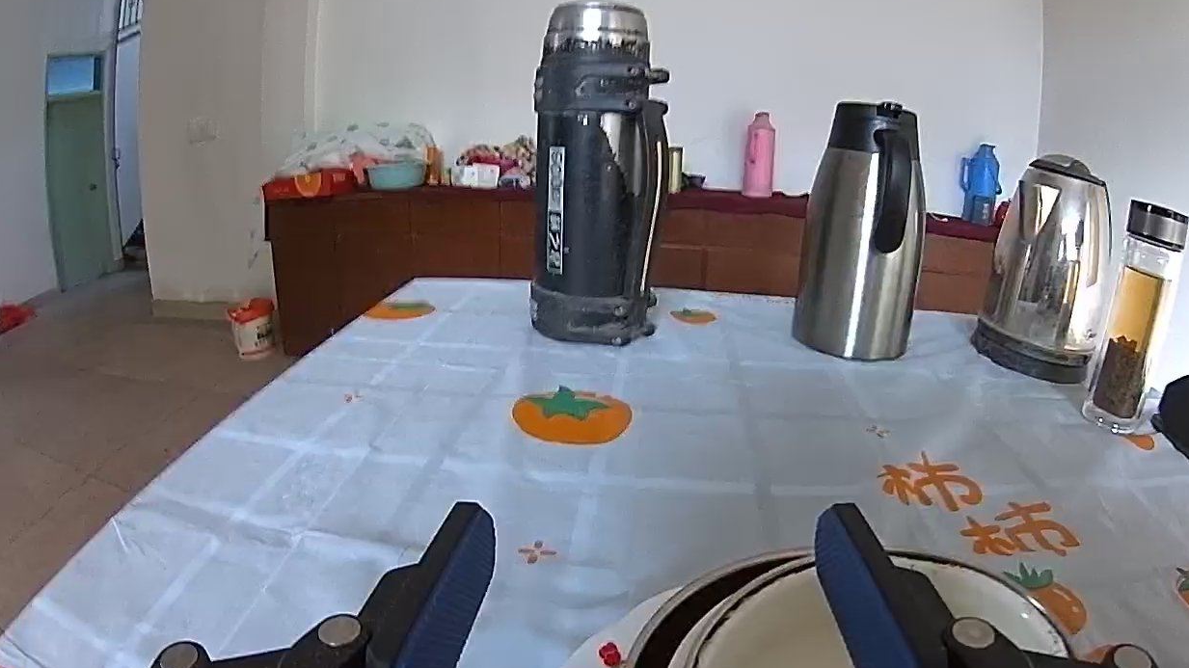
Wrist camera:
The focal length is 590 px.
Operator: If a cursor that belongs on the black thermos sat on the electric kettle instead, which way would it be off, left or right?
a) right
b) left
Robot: a) right
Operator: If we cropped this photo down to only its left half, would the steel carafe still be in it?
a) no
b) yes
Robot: a) no
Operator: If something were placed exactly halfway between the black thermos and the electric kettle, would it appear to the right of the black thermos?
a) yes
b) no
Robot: a) yes
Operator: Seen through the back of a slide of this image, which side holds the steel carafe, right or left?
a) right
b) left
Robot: b) left
